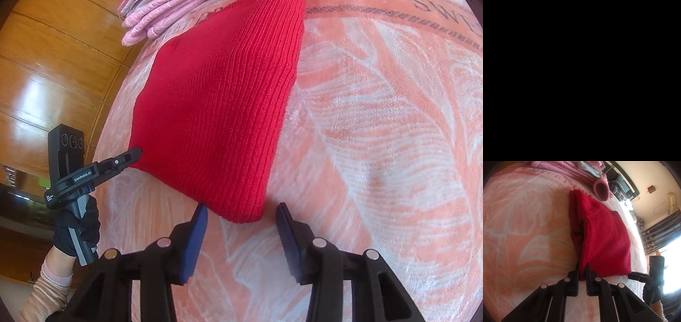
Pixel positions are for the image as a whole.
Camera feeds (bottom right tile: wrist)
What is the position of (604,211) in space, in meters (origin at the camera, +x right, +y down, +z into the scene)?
(0.066, -0.095, 0.195)

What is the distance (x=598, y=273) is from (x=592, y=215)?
0.12m

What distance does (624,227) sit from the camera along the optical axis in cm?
25.1

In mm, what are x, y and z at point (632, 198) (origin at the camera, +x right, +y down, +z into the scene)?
(1270, -1191, 1318)

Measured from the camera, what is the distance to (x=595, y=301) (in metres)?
0.12

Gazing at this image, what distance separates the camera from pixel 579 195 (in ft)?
0.55

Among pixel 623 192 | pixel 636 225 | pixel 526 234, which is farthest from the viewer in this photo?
pixel 636 225

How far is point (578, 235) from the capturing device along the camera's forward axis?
14.7cm

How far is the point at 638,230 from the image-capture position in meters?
2.00

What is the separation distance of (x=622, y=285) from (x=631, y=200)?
7.137ft

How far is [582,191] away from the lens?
10.08 inches

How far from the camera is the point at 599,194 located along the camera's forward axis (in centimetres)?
31.7

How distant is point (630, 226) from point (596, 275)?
71.6 centimetres

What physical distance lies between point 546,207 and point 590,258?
0.13 meters

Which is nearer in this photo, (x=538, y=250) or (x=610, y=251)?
(x=538, y=250)

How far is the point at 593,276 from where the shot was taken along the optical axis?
8.5cm

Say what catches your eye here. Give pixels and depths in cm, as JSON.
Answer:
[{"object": "pink cuff", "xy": [601, 189], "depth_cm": 29.9}, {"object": "folded red knit sweater", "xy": [606, 238], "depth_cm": 15.9}]

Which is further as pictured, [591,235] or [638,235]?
[638,235]
